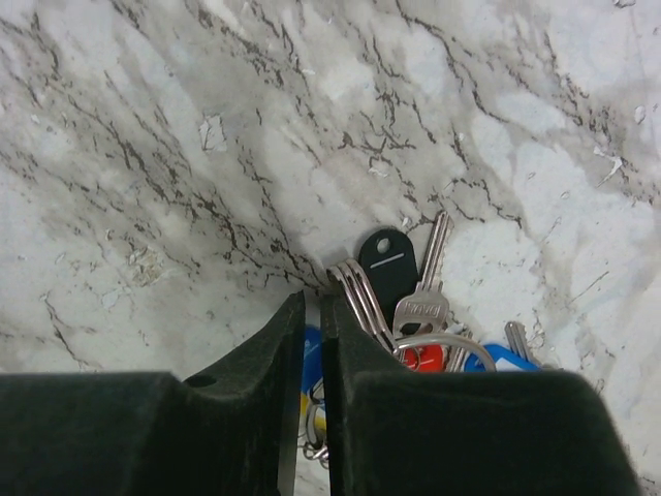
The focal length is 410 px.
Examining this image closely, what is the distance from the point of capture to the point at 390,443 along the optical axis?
3.1 cm

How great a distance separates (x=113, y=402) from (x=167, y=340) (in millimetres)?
125

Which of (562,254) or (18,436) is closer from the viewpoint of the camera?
(18,436)

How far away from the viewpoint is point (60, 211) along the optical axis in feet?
0.41

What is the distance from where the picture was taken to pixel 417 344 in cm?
15.9

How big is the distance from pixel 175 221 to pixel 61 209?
0.111 ft

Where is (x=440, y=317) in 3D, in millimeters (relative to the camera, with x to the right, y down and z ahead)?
(43, 27, 163)

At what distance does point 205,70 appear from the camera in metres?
0.12

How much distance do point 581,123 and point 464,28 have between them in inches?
2.32

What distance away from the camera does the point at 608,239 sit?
170mm

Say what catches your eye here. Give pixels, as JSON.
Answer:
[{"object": "keyring", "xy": [434, 339]}]

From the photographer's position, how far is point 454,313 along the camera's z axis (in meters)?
0.17

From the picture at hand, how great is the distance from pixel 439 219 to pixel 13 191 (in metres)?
0.14

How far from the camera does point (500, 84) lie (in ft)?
0.45

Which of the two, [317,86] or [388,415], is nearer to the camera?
[388,415]

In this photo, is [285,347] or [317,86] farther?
[317,86]

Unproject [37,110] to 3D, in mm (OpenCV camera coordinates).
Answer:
(-84, -40, 115)

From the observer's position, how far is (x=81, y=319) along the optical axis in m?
0.14
